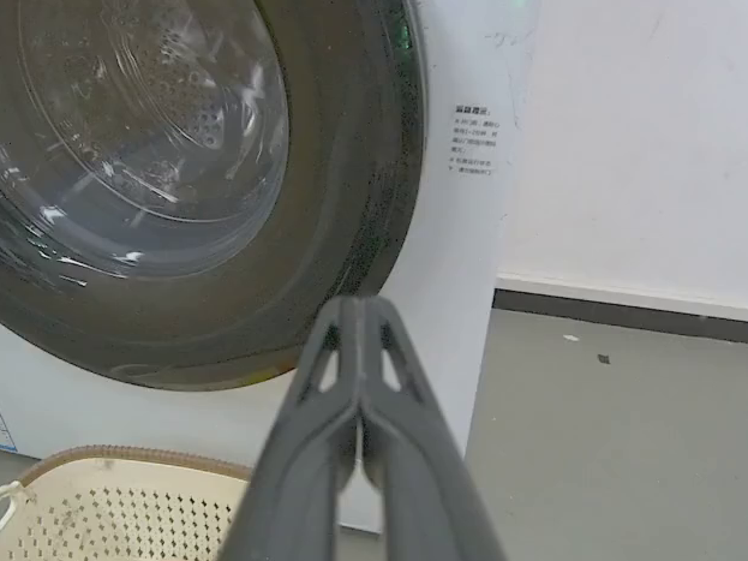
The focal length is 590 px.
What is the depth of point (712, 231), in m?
0.877
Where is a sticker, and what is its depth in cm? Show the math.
Location: (477, 127)
Edges: (470, 174), (478, 106)
Size in pixels = sqrt((478 - 470)^2 + (174 - 106)^2) = 68 px
Real size: about 4.5 cm
Depth = focal length * real size / size in pixels = 590 * 4.5 / 68 = 39.0 cm
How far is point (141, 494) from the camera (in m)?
0.588
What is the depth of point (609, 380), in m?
0.896
